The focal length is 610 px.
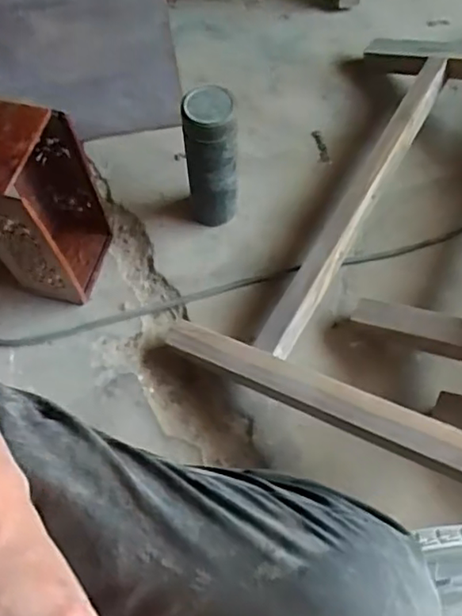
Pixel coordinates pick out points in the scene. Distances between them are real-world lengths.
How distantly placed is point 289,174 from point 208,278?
220 mm

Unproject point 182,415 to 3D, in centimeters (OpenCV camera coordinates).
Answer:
(-6.3, 14.0, 79.6)

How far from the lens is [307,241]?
859 millimetres

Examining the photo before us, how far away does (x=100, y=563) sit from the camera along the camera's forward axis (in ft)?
1.098

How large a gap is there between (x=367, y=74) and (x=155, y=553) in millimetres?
914

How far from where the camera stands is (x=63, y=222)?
877 millimetres

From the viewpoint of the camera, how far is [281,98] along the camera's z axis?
3.282 feet

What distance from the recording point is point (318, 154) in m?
0.964

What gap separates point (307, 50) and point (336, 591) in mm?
1013

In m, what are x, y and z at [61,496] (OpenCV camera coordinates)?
(-0.097, 0.108, 0.353)

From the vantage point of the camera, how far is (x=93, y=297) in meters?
0.869

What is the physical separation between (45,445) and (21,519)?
8.2 cm

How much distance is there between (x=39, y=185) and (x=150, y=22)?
37.0 centimetres

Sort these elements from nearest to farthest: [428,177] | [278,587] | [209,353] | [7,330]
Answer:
[278,587]
[209,353]
[7,330]
[428,177]

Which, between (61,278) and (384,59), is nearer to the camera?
(61,278)

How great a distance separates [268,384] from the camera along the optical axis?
0.725 metres

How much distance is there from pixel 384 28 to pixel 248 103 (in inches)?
11.42

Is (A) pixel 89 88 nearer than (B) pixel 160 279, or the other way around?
(B) pixel 160 279

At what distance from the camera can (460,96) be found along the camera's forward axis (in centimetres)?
107.0

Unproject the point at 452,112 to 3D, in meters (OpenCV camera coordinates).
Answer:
(0.407, -0.358, 1.094)

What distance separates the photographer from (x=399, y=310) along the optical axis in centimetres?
78.4

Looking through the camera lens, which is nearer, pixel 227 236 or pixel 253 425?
pixel 253 425

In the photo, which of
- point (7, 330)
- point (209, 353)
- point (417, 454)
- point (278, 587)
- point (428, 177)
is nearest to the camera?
point (278, 587)
